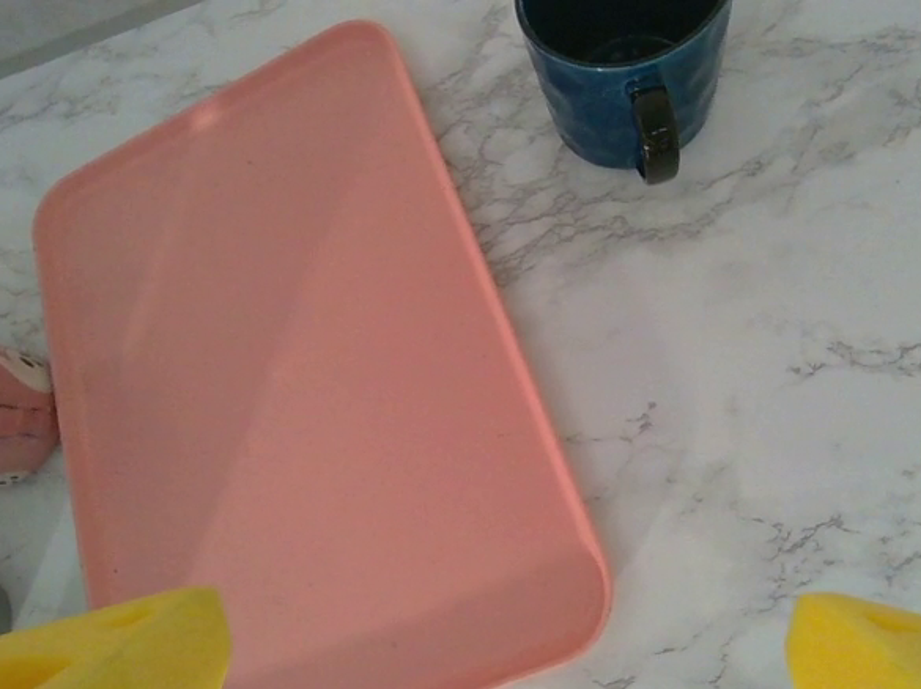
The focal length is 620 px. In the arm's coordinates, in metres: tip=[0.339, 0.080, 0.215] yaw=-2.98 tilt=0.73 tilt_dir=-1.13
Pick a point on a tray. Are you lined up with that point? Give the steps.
Tray: pixel (317, 395)
Where the gripper would land if it went straight down: (614, 576)
Offset right in the image: about -0.155 m
Offset up in the image: about 0.092 m
Image right, in the arm's axes = (cos(yaw), sin(yaw)) = (cos(-2.98), sin(-2.98)) = (-0.987, -0.161)
Image up, in the arm's axes = (-sin(yaw), cos(yaw)) = (0.161, -0.987)
Move = offset right * image right + offset up * image up = -0.155 * (-0.987, -0.161) + 0.092 * (0.161, -0.987) = (0.168, -0.066) m
Goal = tip + move = (0.339, 0.080) + (0.168, -0.066) = (0.507, 0.014) m
Distance to move = sqrt(0.168^2 + (-0.066)^2) = 0.180 m
Lined up (within 0.02 m)? 0.180 >= 0.02, so no
